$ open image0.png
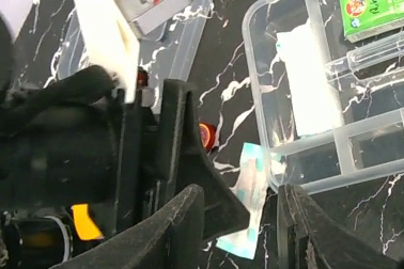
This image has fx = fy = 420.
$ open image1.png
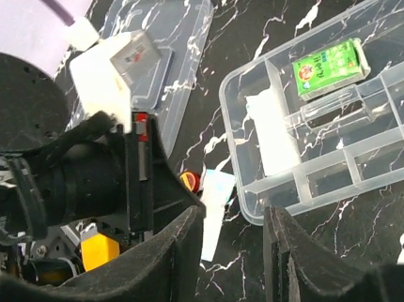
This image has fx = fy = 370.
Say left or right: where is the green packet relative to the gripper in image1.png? Right
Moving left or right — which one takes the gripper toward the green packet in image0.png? Right
